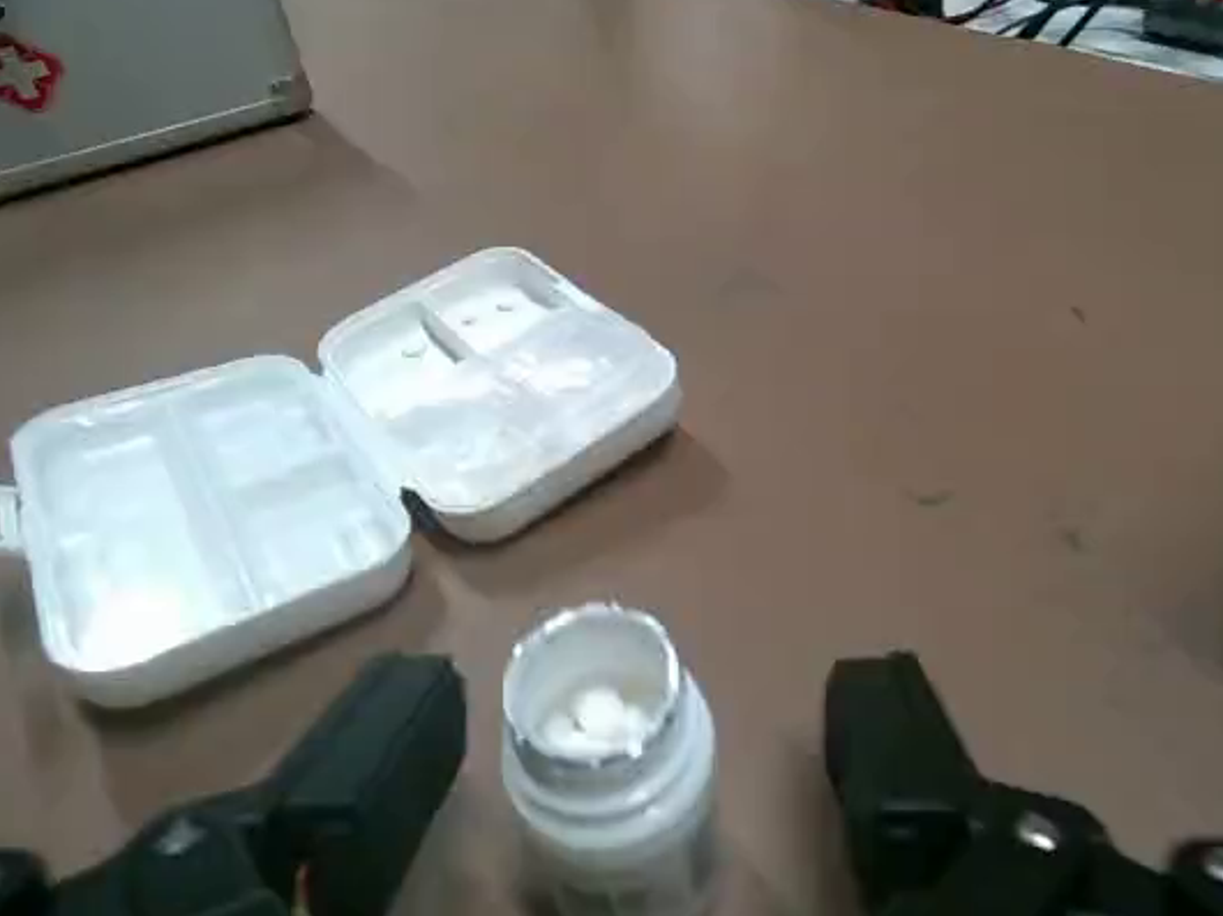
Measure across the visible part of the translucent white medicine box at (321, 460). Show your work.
Real span ≈ 15.2 cm
Edge pixels: (34, 585), (635, 326)
Span in the image = √((635 − 34)² + (585 − 326)²) = 654 px
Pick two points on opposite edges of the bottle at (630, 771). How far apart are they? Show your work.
Real span ≈ 3.0 cm
Edge pixels: (504, 771), (714, 771)
Span in the image = 714 − 504 = 210 px
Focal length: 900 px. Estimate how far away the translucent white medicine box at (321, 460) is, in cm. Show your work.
Depth = focal length × real span / span in the image = 900 × 15.2 / 654 = 20.9 cm
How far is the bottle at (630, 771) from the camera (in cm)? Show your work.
Depth = focal length × real span / span in the image = 900 × 3.0 / 210 = 12.9 cm
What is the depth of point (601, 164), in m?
0.41
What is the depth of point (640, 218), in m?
0.36
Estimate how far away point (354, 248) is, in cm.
36.2
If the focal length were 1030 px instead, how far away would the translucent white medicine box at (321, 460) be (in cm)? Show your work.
Depth = focal length × real span / span in the image = 1030 × 15.2 / 654 = 23.9 cm
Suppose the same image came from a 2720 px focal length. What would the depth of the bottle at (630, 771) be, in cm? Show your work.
Depth = focal length × real span / span in the image = 2720 × 3.0 / 210 = 38.9 cm
